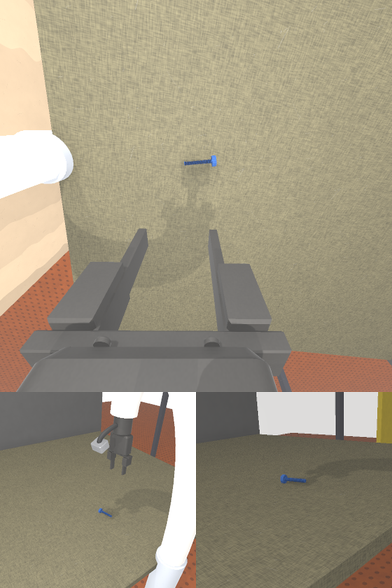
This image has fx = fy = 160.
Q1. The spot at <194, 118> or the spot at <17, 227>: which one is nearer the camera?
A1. The spot at <194, 118>.

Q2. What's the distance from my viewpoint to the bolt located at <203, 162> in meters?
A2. 0.279 m.

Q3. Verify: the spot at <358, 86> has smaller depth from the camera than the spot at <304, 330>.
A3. Yes.

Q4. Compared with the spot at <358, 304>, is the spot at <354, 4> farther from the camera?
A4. No.

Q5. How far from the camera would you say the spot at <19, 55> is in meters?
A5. 0.421 m.

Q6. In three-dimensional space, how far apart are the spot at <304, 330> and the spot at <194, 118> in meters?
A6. 0.701 m.

